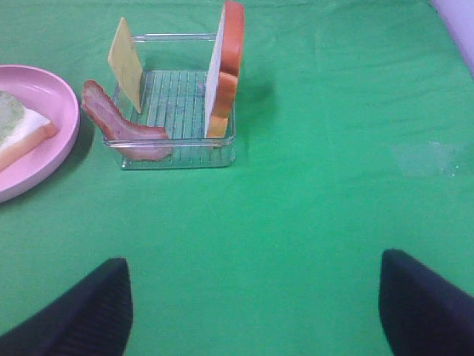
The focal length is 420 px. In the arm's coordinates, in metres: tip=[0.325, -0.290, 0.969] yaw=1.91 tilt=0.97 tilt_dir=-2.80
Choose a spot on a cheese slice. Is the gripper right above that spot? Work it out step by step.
Cheese slice: pixel (17, 129)
Going straight down, the gripper lands: below the picture
Error right in the picture ≈ -0.245 m
Error up in the picture ≈ 0.265 m
Picture right, in the arm's axes = (cos(yaw), sin(yaw)) = (cos(1.91), sin(1.91)) = (-0.333, 0.943)
Picture up, in the arm's axes = (-sin(yaw), cos(yaw)) = (-0.943, -0.333)
Move = error right × picture right + error up × picture up = -0.245 × (-0.333, 0.943) + 0.265 × (-0.943, -0.333) = (-0.168, -0.319) m
New position = tip + move = (0.325, -0.290) + (-0.168, -0.319) = (0.157, -0.609) m
Length of the move = √((-0.168)² + (-0.319)²) = 0.361 m
Lined up (within 0.02 m)? 0.361 ≥ 0.02, so no
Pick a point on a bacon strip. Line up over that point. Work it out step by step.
Bacon strip: pixel (96, 103)
Going straight down, the gripper lands: below the picture
Error right in the picture ≈ -0.144 m
Error up in the picture ≈ 0.252 m
Picture right, in the arm's axes = (cos(yaw), sin(yaw)) = (cos(1.91), sin(1.91)) = (-0.333, 0.943)
Picture up, in the arm's axes = (-sin(yaw), cos(yaw)) = (-0.943, -0.333)
Move = error right × picture right + error up × picture up = -0.144 × (-0.333, 0.943) + 0.252 × (-0.943, -0.333) = (-0.190, -0.220) m
New position = tip + move = (0.325, -0.290) + (-0.190, -0.220) = (0.135, -0.510) m
Length of the move = √((-0.190)² + (-0.220)²) = 0.291 m
Lined up already (within 0.02 m)? 0.291 ≥ 0.02, so no
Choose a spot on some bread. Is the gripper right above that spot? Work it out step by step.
Bread: pixel (221, 81)
Going straight down, the gripper lands: below the picture
Error right in the picture ≈ -0.022 m
Error up in the picture ≈ 0.266 m
Picture right, in the arm's axes = (cos(yaw), sin(yaw)) = (cos(1.91), sin(1.91)) = (-0.333, 0.943)
Picture up, in the arm's axes = (-sin(yaw), cos(yaw)) = (-0.943, -0.333)
Move = error right × picture right + error up × picture up = -0.022 × (-0.333, 0.943) + 0.266 × (-0.943, -0.333) = (-0.244, -0.109) m
New position = tip + move = (0.325, -0.290) + (-0.244, -0.109) = (0.081, -0.399) m
Length of the move = √((-0.244)² + (-0.109)²) = 0.267 m
Lined up (within 0.02 m)? 0.267 ≥ 0.02, so no
